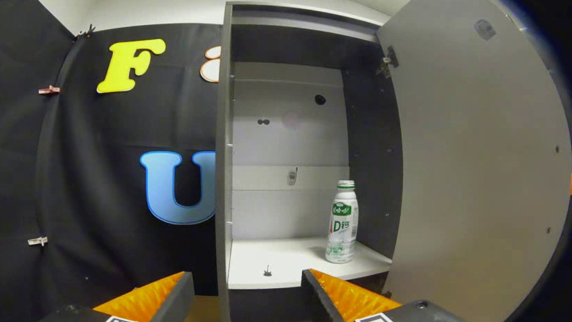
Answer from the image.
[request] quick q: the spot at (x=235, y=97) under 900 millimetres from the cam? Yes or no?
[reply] Yes
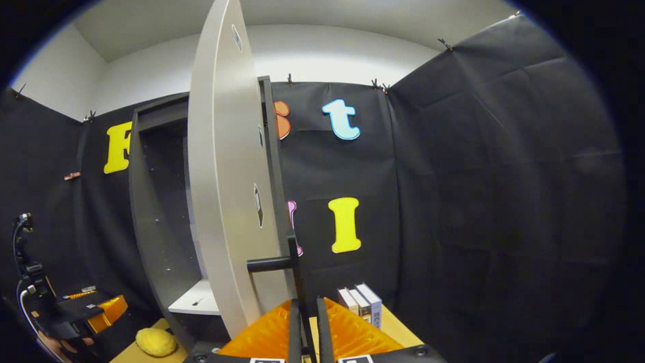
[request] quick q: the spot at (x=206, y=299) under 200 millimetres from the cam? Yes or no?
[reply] No
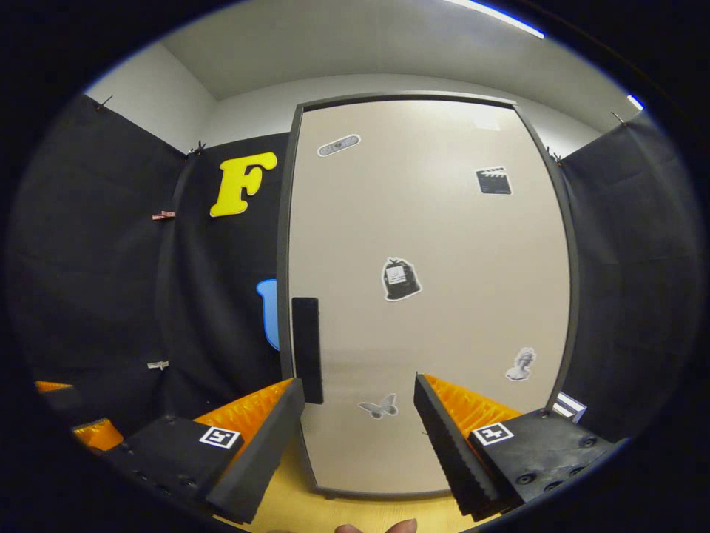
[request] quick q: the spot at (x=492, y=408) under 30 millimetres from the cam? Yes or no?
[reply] No
